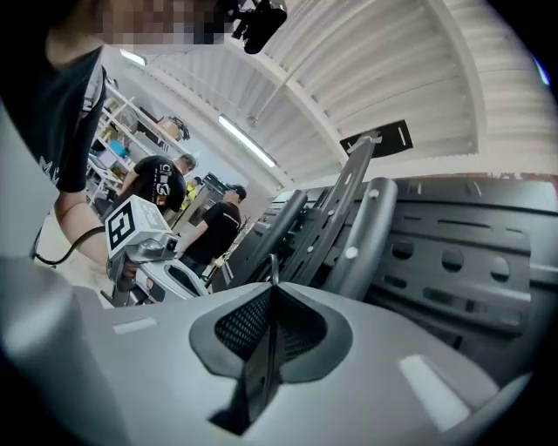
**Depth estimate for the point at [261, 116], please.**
1.557 m

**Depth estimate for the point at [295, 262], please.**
0.245 m

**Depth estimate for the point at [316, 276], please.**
0.206 m

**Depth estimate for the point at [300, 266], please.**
0.232 m

